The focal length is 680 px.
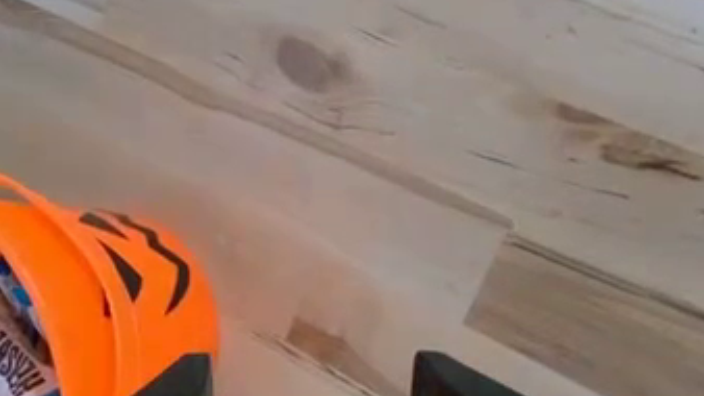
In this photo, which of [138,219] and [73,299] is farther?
[138,219]

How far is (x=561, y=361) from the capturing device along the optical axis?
0.837ft

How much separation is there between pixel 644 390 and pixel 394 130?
0.130 m

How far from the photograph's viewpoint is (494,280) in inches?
10.33

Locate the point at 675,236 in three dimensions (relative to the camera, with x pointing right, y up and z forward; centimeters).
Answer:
(10.7, -1.4, 24.2)

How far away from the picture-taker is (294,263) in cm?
28.9

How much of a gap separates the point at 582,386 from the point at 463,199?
8.1 cm

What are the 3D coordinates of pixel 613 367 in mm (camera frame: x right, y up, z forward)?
(92, -61, 249)

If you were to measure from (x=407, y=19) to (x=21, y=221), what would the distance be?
0.160 m

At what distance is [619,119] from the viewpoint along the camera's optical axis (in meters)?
0.248

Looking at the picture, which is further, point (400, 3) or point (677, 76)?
point (400, 3)

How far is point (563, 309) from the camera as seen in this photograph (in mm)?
255

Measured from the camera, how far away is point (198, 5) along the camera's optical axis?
30.1cm

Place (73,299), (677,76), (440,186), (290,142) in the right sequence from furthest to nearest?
(290,142)
(440,186)
(677,76)
(73,299)

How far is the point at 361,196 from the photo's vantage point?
27.8 centimetres

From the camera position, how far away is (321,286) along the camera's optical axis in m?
0.286

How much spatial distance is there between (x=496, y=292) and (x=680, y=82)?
0.092 metres

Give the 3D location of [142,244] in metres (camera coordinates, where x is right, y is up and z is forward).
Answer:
(-0.088, -0.020, 0.275)

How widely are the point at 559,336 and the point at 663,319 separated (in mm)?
34

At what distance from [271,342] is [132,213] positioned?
9.4 cm

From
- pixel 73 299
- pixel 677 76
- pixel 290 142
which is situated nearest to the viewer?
pixel 73 299

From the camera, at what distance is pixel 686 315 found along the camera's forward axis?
242 mm

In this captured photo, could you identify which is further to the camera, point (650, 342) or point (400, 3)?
point (400, 3)
